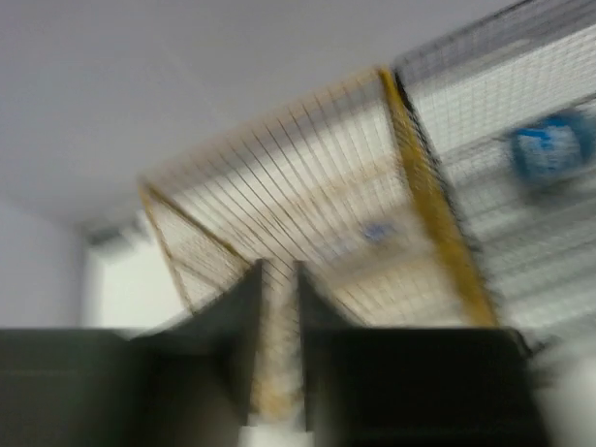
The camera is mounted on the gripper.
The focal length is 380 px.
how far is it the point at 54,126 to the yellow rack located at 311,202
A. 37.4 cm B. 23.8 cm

A

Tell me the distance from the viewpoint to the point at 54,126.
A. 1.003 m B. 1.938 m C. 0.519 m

C

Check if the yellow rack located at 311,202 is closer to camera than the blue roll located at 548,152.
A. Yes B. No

B

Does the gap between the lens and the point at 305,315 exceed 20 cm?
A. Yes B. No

B

